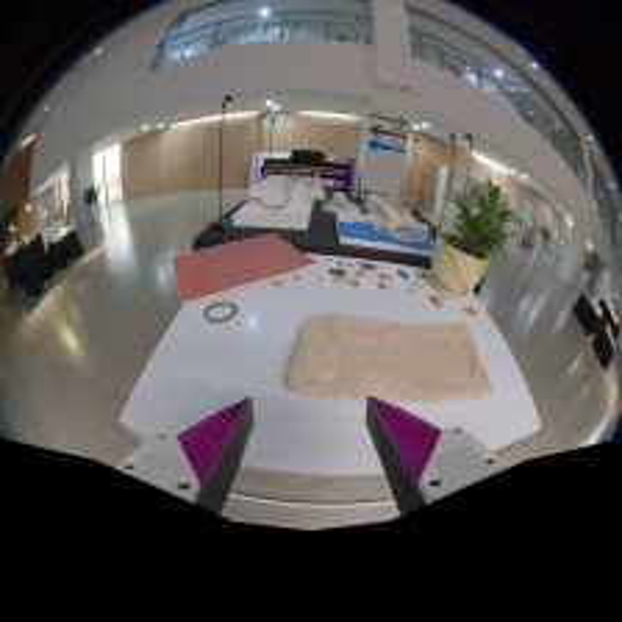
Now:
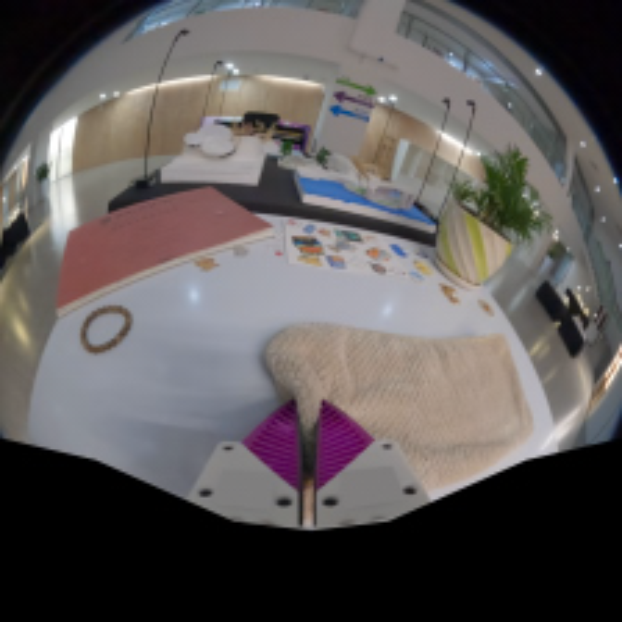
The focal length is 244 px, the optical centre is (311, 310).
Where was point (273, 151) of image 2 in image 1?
[319, 195]
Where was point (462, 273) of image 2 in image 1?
[447, 286]
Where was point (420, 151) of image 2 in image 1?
[459, 175]
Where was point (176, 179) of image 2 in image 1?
[245, 224]
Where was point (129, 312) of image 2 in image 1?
[235, 305]
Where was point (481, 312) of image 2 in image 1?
[464, 314]
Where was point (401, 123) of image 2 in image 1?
[438, 149]
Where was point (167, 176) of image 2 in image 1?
[238, 221]
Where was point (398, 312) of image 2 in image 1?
[388, 310]
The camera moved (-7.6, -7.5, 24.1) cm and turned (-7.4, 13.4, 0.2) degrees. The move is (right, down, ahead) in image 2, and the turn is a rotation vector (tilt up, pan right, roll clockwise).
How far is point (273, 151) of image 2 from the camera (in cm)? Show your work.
Match in image 1: (319, 195)
Lens distortion: too large to triangulate
Depth ≈ 107.5 cm
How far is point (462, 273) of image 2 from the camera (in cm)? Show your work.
Match in image 1: (447, 286)
Lens distortion: too large to triangulate
Depth ≈ 42.8 cm
